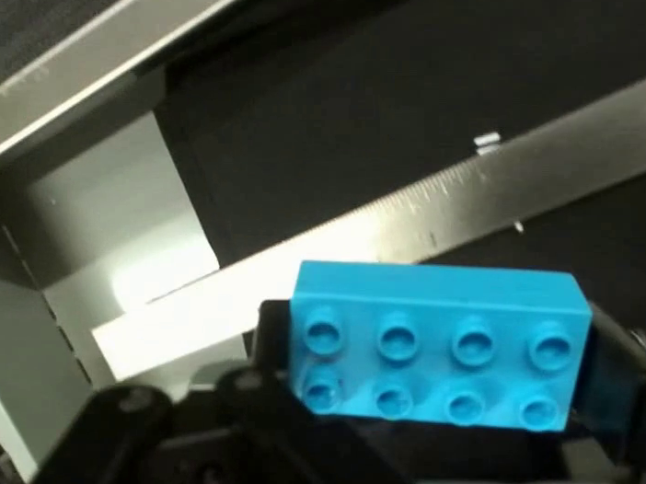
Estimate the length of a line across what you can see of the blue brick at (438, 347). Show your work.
True size ≈ 3.6 cm
Edge pixels: (434, 422), (443, 266)
Size in the image = √((443 - 434)² + (422 - 266)²) = 156 px
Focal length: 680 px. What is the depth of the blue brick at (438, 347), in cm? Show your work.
Distance = focal length · true size / size in the image = 680 · 3.6 / 156 = 15.7 cm
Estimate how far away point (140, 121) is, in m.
0.32
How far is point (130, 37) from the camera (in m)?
0.23
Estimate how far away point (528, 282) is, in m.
0.15
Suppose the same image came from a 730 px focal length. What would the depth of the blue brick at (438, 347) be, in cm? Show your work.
Distance = focal length · true size / size in the image = 730 · 3.6 / 156 = 16.8 cm
